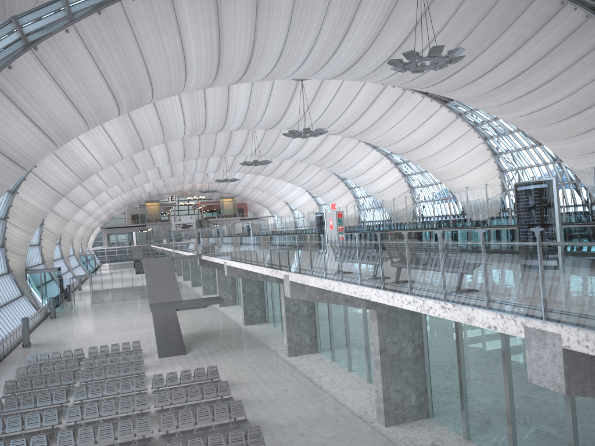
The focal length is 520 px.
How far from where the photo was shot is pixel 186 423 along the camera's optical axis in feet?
53.1

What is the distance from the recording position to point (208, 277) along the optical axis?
54.0m

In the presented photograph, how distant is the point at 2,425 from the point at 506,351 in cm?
1532

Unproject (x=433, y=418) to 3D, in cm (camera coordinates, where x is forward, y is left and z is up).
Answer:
(1622, -427, -617)

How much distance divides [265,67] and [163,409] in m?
22.3

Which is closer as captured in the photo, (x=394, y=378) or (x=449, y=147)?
(x=394, y=378)

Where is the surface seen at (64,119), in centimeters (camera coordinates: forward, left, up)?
(2753, 1246, 551)

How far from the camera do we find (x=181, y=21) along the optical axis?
2595 cm

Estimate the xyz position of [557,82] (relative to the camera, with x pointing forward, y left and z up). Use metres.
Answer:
(36.35, -18.34, 9.90)

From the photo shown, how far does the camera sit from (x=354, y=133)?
5587cm

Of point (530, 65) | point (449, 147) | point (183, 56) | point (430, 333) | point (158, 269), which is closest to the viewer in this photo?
point (430, 333)

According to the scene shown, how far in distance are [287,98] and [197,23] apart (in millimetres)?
21400

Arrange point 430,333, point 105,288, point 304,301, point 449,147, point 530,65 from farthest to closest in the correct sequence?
point 449,147
point 105,288
point 530,65
point 304,301
point 430,333

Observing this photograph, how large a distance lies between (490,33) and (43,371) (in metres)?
31.5

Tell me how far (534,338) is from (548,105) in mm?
37656

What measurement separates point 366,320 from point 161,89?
19.0 m

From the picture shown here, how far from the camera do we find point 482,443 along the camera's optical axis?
14.0 metres

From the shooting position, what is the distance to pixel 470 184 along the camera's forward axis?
191 feet

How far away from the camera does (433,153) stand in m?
56.3

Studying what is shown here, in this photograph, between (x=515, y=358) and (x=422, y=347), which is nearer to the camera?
(x=515, y=358)

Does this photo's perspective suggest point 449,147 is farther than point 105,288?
Yes

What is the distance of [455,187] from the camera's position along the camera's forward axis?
2367 inches

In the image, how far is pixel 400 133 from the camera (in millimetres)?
54229
